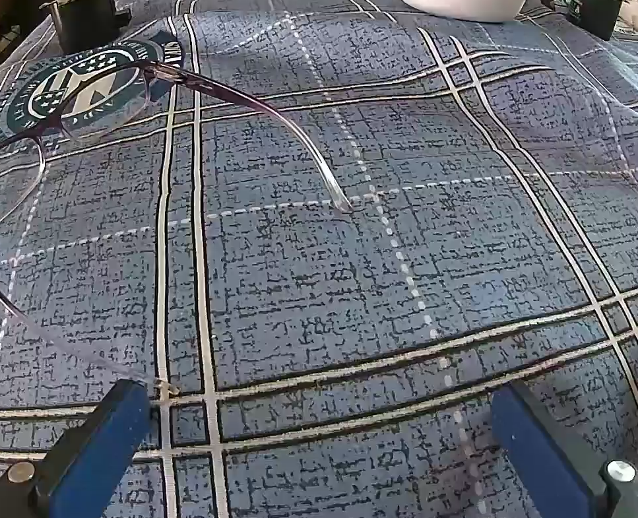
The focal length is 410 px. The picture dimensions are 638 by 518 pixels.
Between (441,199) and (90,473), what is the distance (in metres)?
0.151

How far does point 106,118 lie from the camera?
20.1 centimetres

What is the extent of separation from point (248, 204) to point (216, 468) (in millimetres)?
98

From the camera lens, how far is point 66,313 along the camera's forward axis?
0.127 metres

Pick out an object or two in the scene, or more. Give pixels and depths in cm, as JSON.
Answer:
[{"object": "blue checked cloth", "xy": [324, 230], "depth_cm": 14.9}]

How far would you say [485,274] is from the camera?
138 mm

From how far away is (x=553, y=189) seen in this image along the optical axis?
0.165 m

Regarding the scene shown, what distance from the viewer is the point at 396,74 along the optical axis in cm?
21.5

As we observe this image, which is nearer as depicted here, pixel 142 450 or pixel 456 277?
pixel 142 450

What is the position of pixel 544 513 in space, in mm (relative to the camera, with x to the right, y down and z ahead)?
(50, 57, 67)

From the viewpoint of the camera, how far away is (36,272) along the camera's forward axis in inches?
5.40

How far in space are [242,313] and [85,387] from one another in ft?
0.193

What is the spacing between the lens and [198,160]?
17.4 cm

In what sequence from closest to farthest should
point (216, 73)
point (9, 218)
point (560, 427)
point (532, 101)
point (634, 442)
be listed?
point (560, 427), point (634, 442), point (9, 218), point (532, 101), point (216, 73)

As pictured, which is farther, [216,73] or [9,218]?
[216,73]

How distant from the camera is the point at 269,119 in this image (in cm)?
19.2

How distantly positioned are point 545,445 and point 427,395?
4.3 cm

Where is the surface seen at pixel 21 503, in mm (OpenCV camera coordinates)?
(-55, 44, 49)
